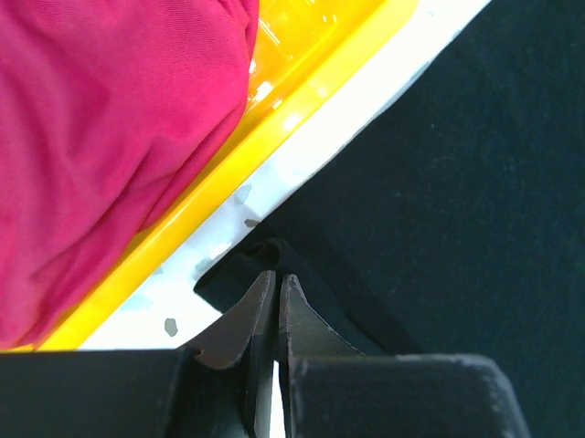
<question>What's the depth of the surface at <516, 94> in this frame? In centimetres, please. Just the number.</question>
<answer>21.8</answer>
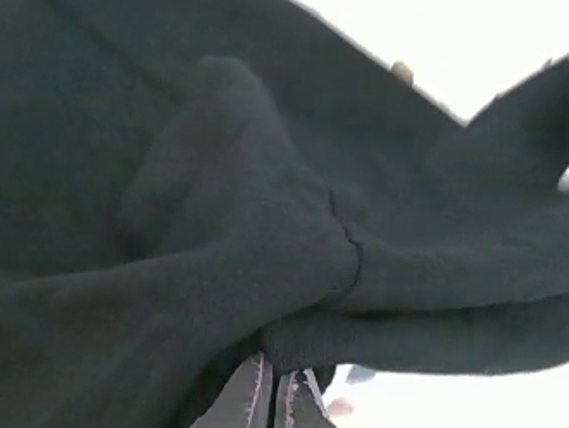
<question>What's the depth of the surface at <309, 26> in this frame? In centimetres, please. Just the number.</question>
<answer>40.2</answer>
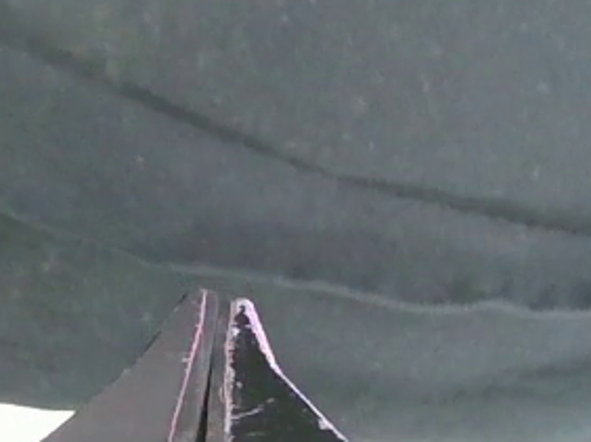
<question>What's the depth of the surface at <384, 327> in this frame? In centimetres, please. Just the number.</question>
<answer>25.5</answer>
